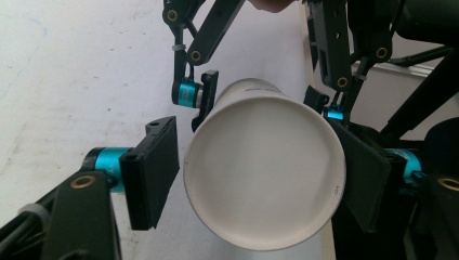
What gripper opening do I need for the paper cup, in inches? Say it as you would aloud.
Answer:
two inches
